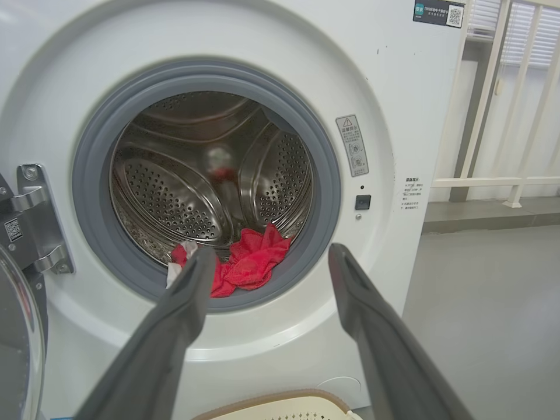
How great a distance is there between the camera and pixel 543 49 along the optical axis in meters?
1.370

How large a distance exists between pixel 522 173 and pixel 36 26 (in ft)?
6.827

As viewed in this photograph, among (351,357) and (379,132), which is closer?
(379,132)

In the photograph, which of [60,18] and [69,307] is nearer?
[60,18]

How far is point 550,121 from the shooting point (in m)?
1.521

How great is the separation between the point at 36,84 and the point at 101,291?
0.259 m

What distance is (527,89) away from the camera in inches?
57.49

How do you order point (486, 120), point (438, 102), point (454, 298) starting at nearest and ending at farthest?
point (438, 102) → point (454, 298) → point (486, 120)

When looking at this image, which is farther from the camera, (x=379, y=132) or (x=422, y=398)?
(x=379, y=132)

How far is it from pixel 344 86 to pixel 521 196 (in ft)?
6.487

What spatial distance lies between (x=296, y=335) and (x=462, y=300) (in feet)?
2.578

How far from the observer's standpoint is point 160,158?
0.695 meters

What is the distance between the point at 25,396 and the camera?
209mm

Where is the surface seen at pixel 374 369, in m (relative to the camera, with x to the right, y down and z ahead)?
(0.022, 0.037, 0.063)

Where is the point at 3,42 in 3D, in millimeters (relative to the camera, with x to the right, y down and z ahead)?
(-262, -160, 260)

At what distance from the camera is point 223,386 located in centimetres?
45.5

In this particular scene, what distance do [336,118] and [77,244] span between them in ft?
1.201

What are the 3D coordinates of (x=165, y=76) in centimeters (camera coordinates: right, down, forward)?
(-12.4, -14.5, 31.2)

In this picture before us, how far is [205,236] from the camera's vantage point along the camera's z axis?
0.782 metres

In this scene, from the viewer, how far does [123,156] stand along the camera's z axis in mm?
679

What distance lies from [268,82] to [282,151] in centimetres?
38.6

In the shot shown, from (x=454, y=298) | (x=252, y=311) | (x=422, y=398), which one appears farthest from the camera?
(x=454, y=298)

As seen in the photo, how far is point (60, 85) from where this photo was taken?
29.5 centimetres
